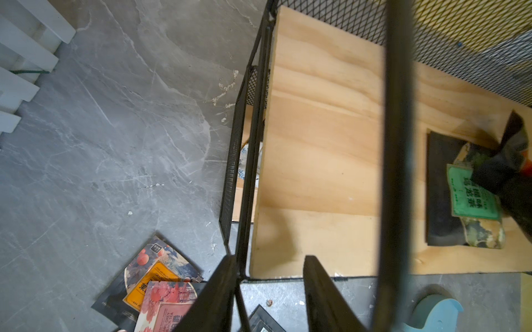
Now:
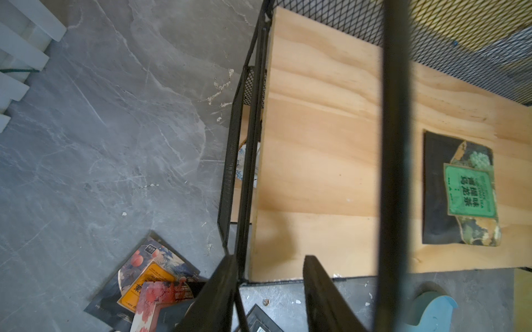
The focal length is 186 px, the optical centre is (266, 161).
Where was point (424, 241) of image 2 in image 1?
[428, 243]
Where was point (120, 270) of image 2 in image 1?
[127, 269]
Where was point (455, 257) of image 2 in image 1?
[462, 258]
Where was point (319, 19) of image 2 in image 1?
[322, 18]
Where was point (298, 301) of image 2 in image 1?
[302, 302]
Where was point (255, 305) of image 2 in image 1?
[259, 305]
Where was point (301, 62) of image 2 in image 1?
[308, 63]
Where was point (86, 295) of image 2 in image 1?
[92, 293]
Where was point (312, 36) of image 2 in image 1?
[318, 37]
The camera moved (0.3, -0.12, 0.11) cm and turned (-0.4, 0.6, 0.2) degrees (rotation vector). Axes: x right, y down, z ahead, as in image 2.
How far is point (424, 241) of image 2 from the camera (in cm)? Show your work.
Match in image 1: (428, 243)
Lens distortion: small
Corrected for the turn = (428, 243) rotated by (0.4, -0.6, -0.2) degrees = (424, 240)
Disparity in y = 240 - 241 = -1 px, too small to triangulate
Depth ≈ 13.2 cm
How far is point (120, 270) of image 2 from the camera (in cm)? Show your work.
Match in image 1: (127, 269)
Lens distortion: small, but non-square pixels can throw off triangulation
Depth ≈ 21.8 cm
